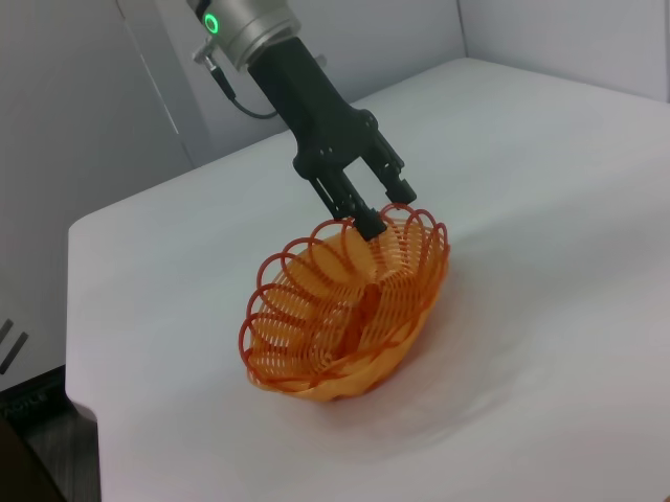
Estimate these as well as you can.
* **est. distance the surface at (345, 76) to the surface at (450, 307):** 21.9 in
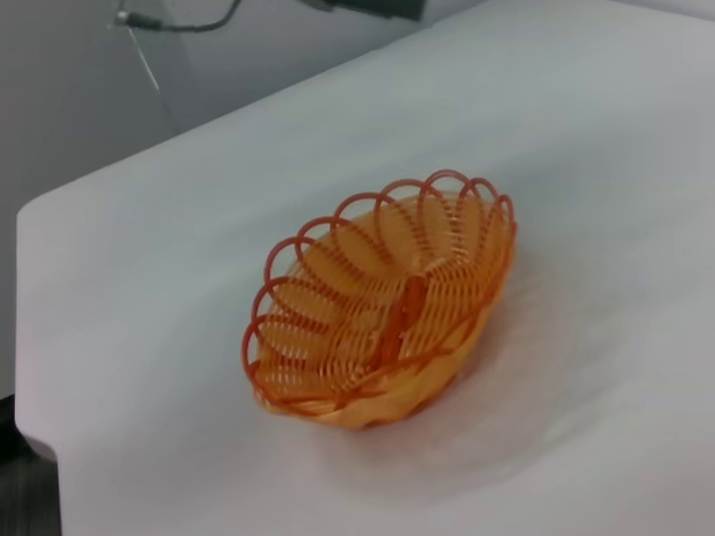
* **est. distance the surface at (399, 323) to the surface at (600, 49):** 15.0 in
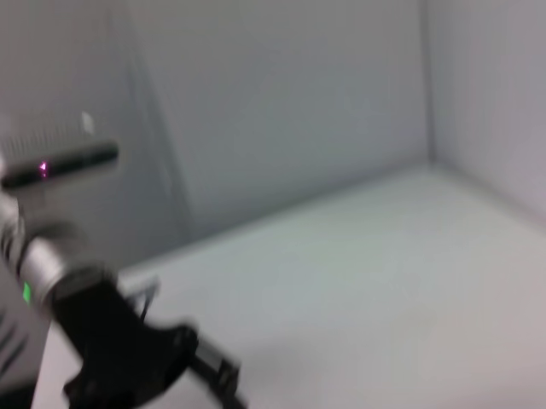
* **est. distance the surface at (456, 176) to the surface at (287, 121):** 10.0 in
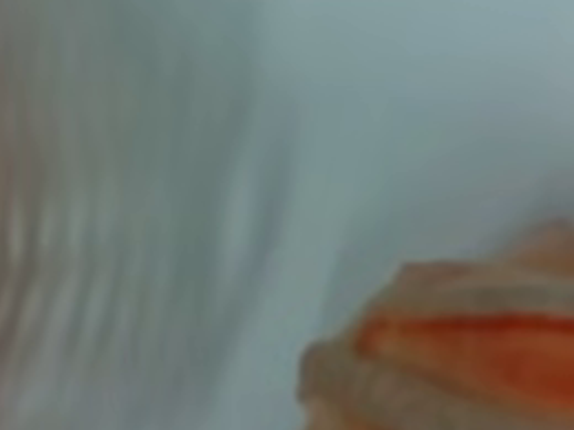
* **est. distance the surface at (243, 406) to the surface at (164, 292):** 0.8 in
